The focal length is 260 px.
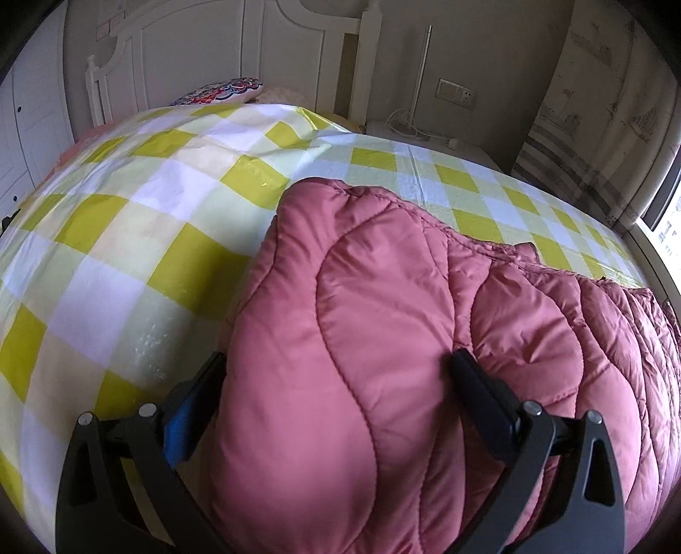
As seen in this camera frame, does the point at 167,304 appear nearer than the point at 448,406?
No

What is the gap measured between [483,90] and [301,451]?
1265 mm

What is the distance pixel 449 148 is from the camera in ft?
2.76

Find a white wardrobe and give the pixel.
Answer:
(25, 127)

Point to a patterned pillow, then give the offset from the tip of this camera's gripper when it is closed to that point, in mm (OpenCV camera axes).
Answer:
(221, 91), offset (-376, -649, 489)

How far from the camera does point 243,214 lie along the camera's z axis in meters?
0.20

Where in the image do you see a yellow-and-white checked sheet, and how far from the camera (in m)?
[127, 222], 0.140 m

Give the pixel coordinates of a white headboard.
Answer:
(238, 56)

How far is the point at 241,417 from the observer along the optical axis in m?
0.07

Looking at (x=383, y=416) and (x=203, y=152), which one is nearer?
(x=383, y=416)

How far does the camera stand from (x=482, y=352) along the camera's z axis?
0.11 meters

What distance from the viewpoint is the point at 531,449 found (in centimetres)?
4.4

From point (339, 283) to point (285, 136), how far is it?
280mm

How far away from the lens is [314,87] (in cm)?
85.7

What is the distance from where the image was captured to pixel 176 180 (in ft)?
0.58

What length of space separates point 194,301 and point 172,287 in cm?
1.8

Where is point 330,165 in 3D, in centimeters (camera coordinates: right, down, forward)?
(-0.9, -13.8, 29.0)

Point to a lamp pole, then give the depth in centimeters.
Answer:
(419,85), 79.9 centimeters

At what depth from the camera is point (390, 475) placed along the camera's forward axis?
0.245ft

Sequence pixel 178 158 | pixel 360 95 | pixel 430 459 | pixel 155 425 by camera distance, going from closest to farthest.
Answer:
pixel 155 425, pixel 430 459, pixel 178 158, pixel 360 95

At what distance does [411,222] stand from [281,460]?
0.410ft

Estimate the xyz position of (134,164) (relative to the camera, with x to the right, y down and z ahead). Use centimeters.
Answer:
(-19.0, -11.0, 17.1)

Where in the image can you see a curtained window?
(616, 127)
